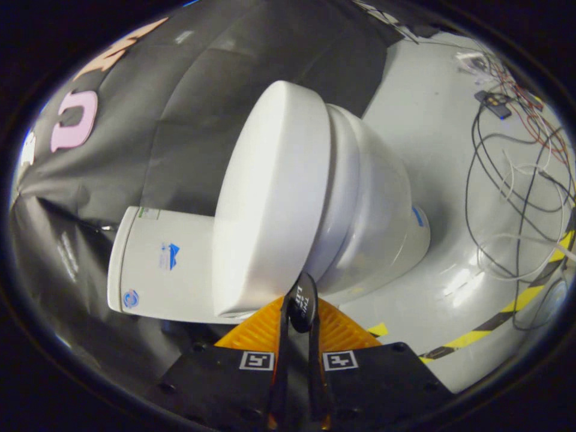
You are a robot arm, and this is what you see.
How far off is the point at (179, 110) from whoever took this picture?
19.2 in.
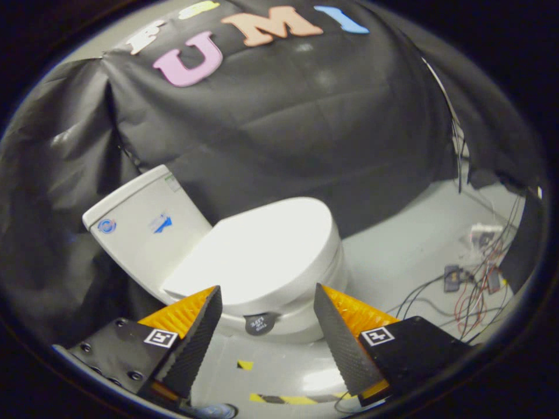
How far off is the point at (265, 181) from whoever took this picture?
31.0 in.
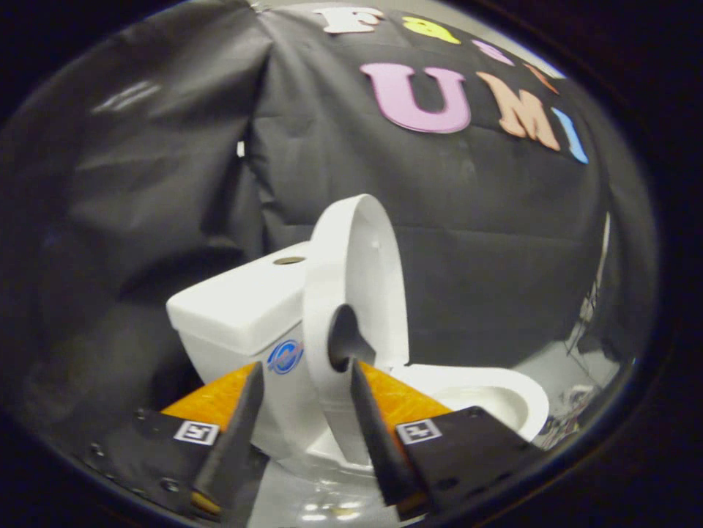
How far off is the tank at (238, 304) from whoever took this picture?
7.2 in.
